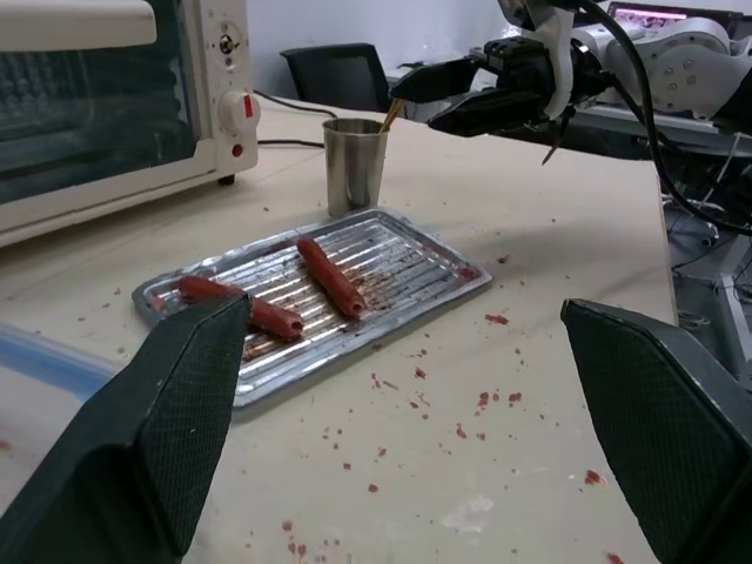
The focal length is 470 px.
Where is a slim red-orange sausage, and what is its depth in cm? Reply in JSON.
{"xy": [346, 296], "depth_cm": 30.3}
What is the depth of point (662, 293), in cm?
35.9
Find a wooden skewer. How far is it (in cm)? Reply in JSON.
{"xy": [397, 105], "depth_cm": 36.7}
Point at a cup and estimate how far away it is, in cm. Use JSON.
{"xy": [354, 141], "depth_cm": 39.6}
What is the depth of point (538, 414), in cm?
24.0
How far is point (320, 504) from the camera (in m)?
0.188
